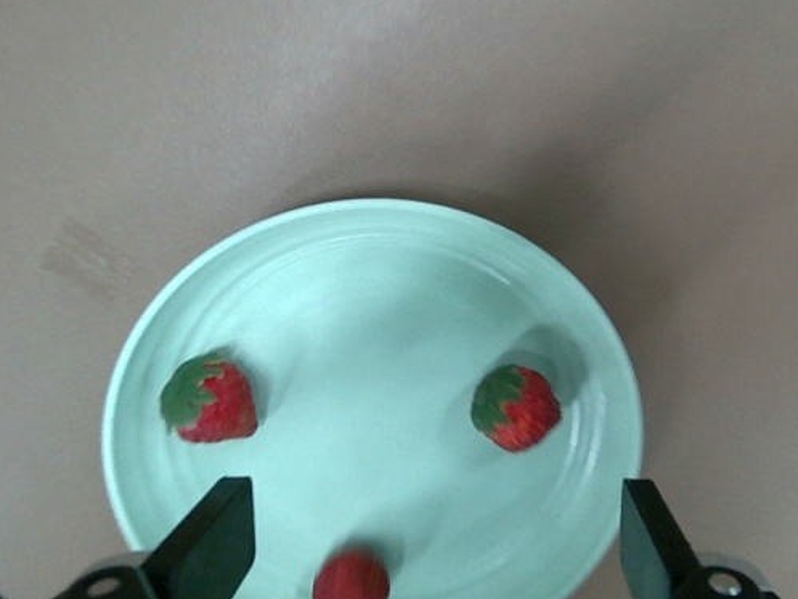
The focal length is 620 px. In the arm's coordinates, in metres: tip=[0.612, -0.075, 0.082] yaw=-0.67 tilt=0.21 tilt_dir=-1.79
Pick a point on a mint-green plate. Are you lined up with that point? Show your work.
Mint-green plate: at (363, 268)
Where the gripper would land: (432, 357)
Error right in the picture ≈ -0.025 m
Error up in the picture ≈ 0.038 m
Picture right, in the arm's axes = (cos(yaw), sin(yaw)) = (cos(-0.67), sin(-0.67)) = (0.784, -0.621)
Picture up, in the arm's axes = (-sin(yaw), cos(yaw)) = (0.621, 0.784)
Move = error right × picture right + error up × picture up = -0.025 × (0.784, -0.621) + 0.038 × (0.621, 0.784) = (0.004, 0.045) m
New position = tip + move = (0.612, -0.075) + (0.004, 0.045) = (0.616, -0.030) m
Distance to move = √(0.004² + 0.045²) = 0.045 m
Lined up (within 0.02 m)? 0.045 ≥ 0.02, so no
